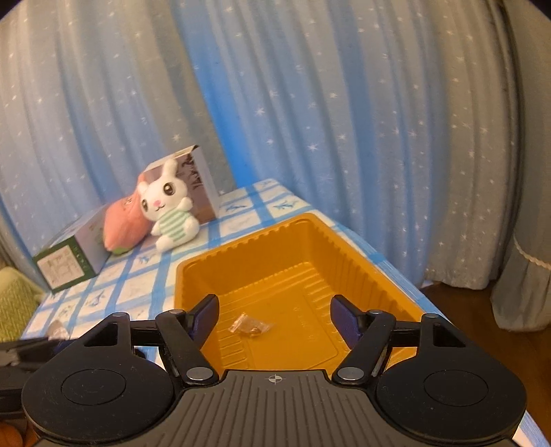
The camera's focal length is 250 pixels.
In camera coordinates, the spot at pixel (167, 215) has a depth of 20.6 inches.
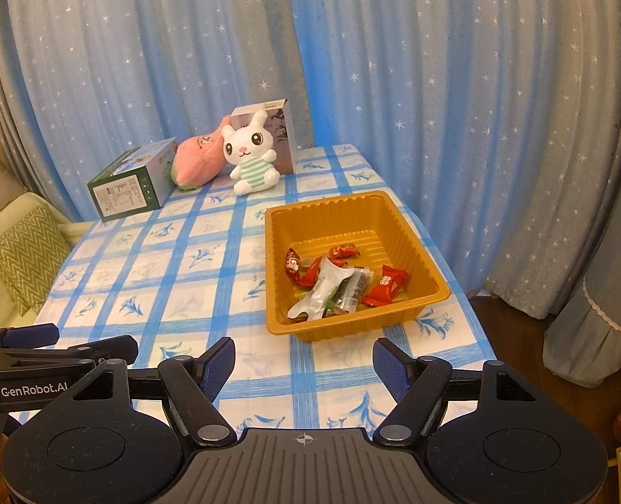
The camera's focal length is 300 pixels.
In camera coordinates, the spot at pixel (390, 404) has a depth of 11.9 inches.
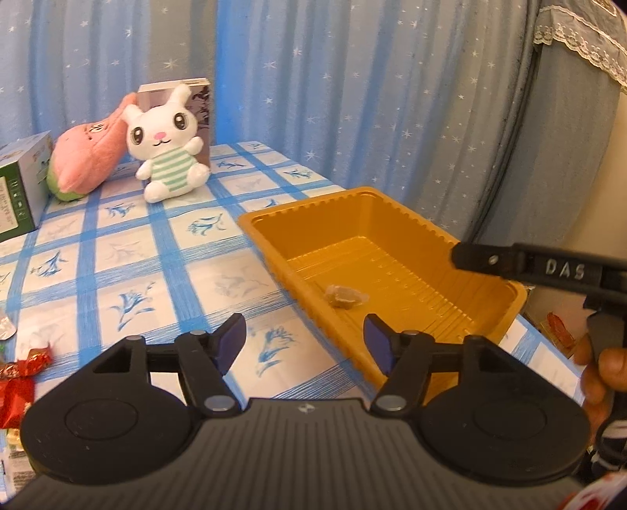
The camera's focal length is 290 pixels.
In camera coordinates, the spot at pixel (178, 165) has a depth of 16.6 inches.
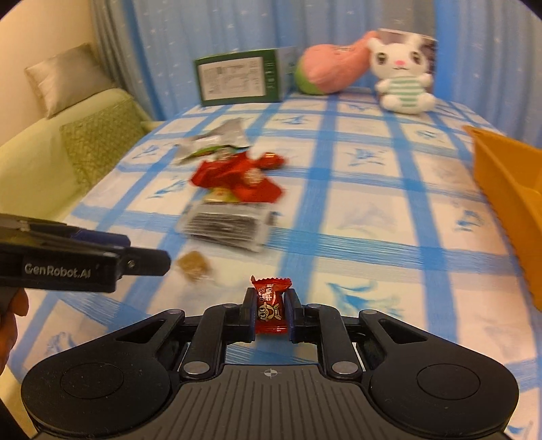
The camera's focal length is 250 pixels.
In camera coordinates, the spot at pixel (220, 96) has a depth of 20.7 inches.
